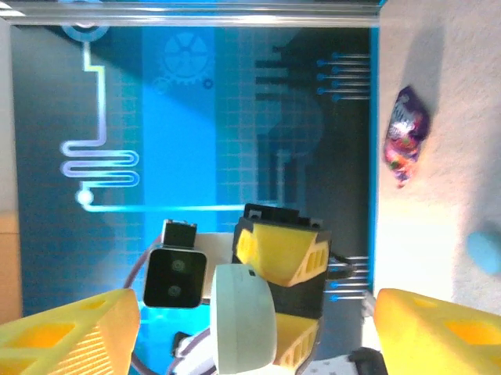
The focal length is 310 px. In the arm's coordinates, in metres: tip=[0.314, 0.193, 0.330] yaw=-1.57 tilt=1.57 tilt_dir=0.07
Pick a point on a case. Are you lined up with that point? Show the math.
Case: at (244, 328)
Going straight down, the gripper lands: right of the image
Error right in the image ≈ -0.031 m
Error up in the image ≈ 0.014 m
Image right, in the arm's axes = (cos(yaw), sin(yaw)) = (cos(-1.57), sin(-1.57)) = (0.001, -1.000)
Image up, in the arm's axes = (-sin(yaw), cos(yaw)) = (1.000, 0.001)
Move = error right × image right + error up × image up = -0.031 × (0.001, -1.000) + 0.014 × (1.000, 0.001) = (0.014, 0.031) m
Target = tip + move = (0.314, 0.193) + (0.014, 0.031) = (0.328, 0.224) m
Distance to move = √(0.014² + 0.031²) = 0.034 m
Lined up (within 0.02 m)? 0.034 ≥ 0.02, so no
